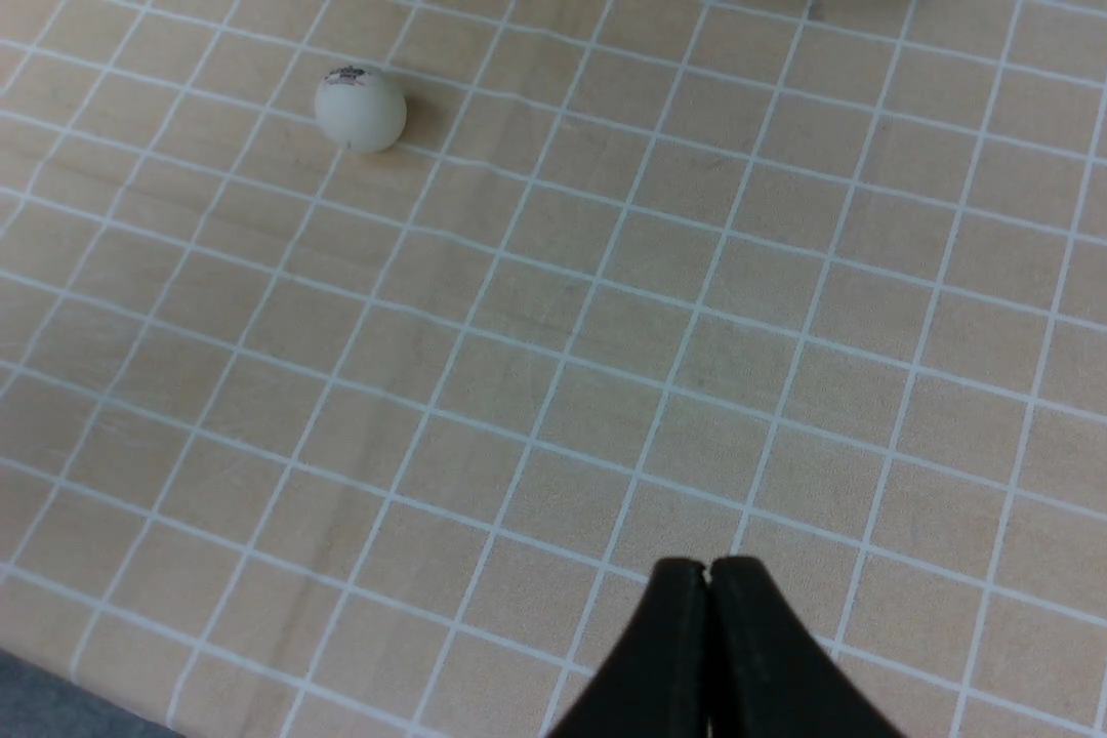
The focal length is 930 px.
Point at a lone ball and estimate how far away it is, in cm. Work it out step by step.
Position in the image: (361, 110)
Edges: (337, 143), (384, 73)
Apparent span = sqrt((384 - 337)**2 + (143 - 73)**2) = 84 px
True span ~ 3.8 cm
Depth = focal length * true span / apparent span = 930 * 3.8 / 84 = 42.1 cm
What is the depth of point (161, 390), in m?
0.417
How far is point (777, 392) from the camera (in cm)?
39.2
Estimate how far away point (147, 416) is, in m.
0.413
